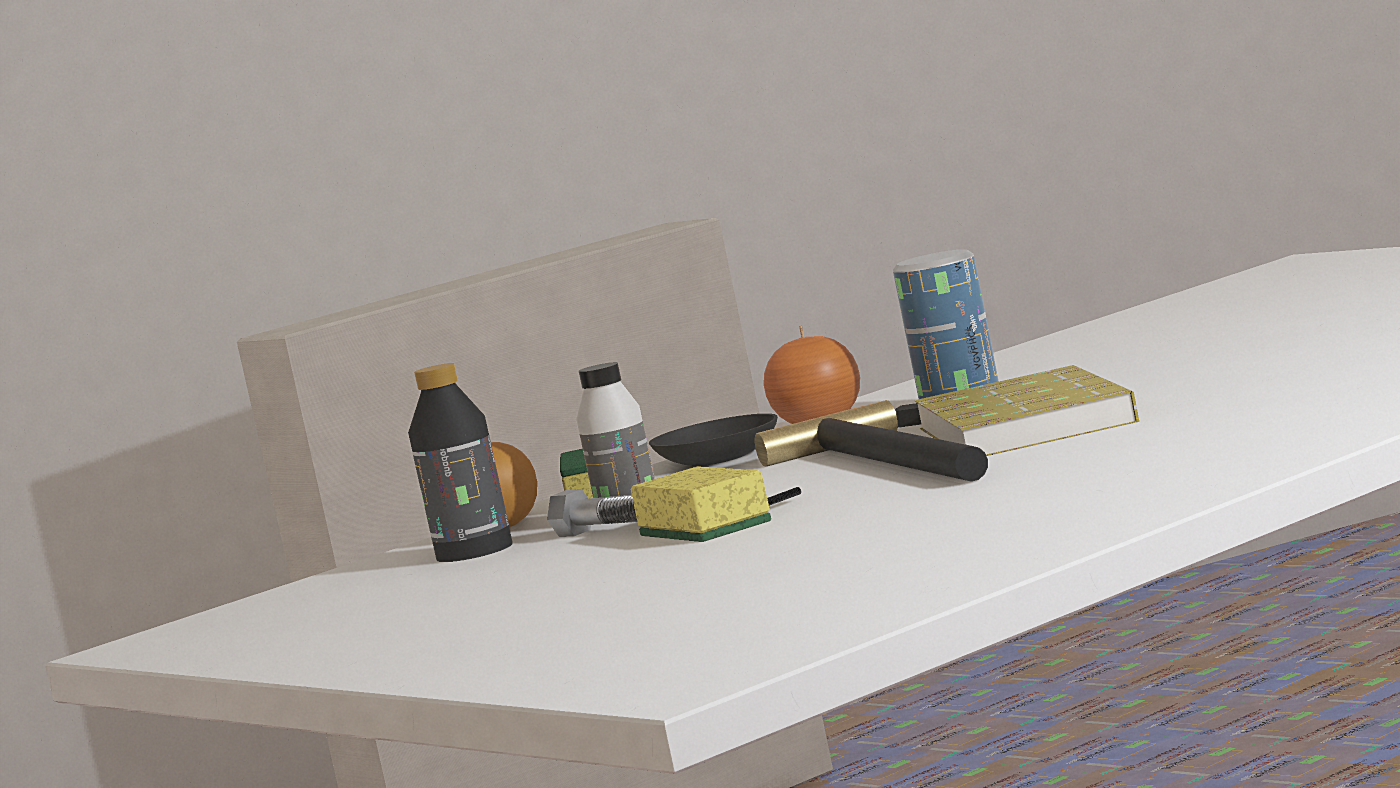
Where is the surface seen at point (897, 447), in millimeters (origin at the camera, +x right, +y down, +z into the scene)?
(143, 39, 2371)

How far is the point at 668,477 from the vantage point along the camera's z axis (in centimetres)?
233.7

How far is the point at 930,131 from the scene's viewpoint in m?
5.438

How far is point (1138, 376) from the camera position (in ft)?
8.497

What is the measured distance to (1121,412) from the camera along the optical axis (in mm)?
2378

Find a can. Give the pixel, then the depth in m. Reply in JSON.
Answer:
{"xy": [945, 322], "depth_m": 2.591}

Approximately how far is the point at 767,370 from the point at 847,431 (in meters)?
0.213

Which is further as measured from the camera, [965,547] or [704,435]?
[704,435]

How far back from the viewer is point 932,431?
2506mm

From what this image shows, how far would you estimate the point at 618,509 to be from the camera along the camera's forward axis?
7.751 feet

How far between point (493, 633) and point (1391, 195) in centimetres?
386.2

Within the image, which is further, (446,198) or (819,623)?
(446,198)

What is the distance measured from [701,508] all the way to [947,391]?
0.401 metres

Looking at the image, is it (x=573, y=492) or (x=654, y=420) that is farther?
(x=654, y=420)

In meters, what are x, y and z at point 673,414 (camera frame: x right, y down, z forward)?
(-0.037, 0.029, 4.603)

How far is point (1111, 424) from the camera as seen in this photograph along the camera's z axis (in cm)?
237.8

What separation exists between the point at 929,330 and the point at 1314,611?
2.682 metres

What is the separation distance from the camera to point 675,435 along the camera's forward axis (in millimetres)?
2652

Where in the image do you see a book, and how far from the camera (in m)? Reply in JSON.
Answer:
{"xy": [1028, 410], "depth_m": 2.385}
